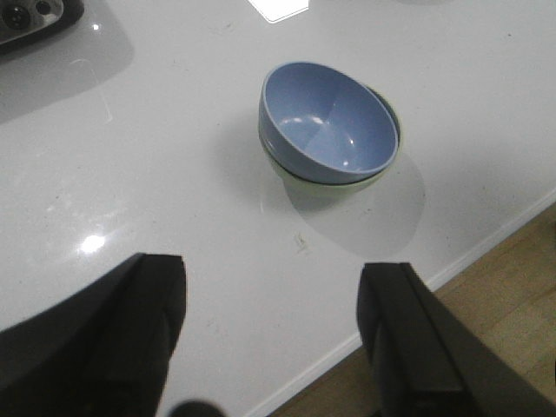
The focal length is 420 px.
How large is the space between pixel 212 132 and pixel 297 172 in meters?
0.141

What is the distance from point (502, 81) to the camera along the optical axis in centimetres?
51.0

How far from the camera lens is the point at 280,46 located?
0.530 m

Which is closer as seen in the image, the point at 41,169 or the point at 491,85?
the point at 41,169

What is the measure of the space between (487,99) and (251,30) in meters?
0.296

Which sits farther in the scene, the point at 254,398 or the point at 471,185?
the point at 471,185

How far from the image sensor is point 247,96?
0.486 metres

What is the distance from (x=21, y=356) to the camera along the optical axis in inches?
2.71

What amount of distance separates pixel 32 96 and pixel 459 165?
468 millimetres

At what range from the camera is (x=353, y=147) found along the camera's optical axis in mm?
428

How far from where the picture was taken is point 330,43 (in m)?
0.535

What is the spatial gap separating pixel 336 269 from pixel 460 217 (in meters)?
0.136

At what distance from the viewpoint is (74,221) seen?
40.0cm

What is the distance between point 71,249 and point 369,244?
0.271 metres

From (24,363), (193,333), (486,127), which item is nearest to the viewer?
(24,363)

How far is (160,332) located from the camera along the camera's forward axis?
9.0cm

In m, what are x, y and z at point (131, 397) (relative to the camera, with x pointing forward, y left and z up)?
(0.075, 0.026, -0.036)

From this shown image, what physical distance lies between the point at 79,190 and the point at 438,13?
49.2cm

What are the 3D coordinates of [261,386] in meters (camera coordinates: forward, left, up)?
(0.334, 0.013, -0.153)

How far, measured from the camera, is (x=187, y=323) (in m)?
0.355

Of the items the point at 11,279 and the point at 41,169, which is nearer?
the point at 11,279

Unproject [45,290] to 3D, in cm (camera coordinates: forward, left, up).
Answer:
(36.6, 19.8, -8.6)

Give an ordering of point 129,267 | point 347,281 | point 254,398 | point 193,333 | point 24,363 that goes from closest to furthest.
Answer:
1. point 24,363
2. point 129,267
3. point 254,398
4. point 193,333
5. point 347,281
